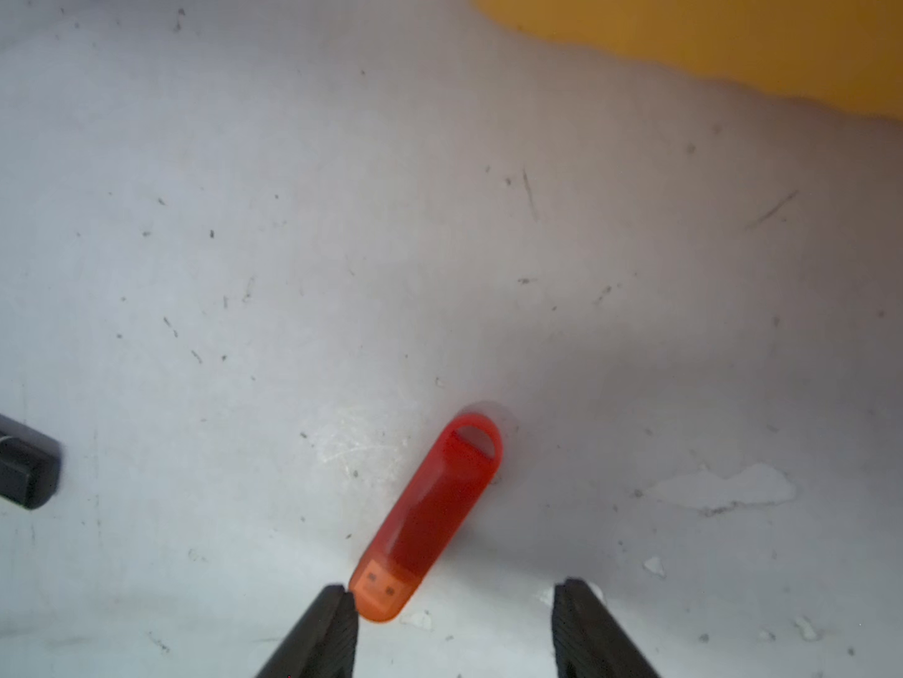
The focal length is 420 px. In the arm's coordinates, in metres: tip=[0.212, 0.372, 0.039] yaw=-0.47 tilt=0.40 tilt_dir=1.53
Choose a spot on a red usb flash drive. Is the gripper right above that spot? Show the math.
Red usb flash drive: at (429, 511)
Going straight down, the gripper lands at: (468, 549)
Offset right in the image ≈ -0.009 m
Offset up in the image ≈ 0.013 m
Image right, in the arm's axes = (cos(yaw), sin(yaw)) = (cos(-0.47), sin(-0.47)) = (0.892, -0.453)
Image up, in the arm's axes = (-sin(yaw), cos(yaw)) = (0.453, 0.892)
Move = offset right × image right + offset up × image up = -0.009 × (0.892, -0.453) + 0.013 × (0.453, 0.892) = (-0.002, 0.016) m
Goal = tip + move = (0.212, 0.372) + (-0.002, 0.016) = (0.210, 0.388) m
Distance to move = √((-0.002)² + 0.016²) = 0.016 m
Lined up (within 0.02 m)? 0.016 < 0.02, so yes
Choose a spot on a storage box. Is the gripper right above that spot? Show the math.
Storage box: at (831, 59)
Going straight down, the gripper lands at: (468, 549)
Offset right in the image ≈ 0.078 m
Offset up in the image ≈ 0.111 m
Image right, in the arm's axes = (cos(yaw), sin(yaw)) = (cos(-0.47), sin(-0.47)) = (0.892, -0.453)
Image up, in the arm's axes = (-sin(yaw), cos(yaw)) = (0.453, 0.892)
Move = offset right × image right + offset up × image up = 0.078 × (0.892, -0.453) + 0.111 × (0.453, 0.892) = (0.120, 0.064) m
Goal = tip + move = (0.212, 0.372) + (0.120, 0.064) = (0.332, 0.436) m
Distance to move = √(0.120² + 0.064²) = 0.136 m
Lined up (within 0.02 m)? 0.136 ≥ 0.02, so no
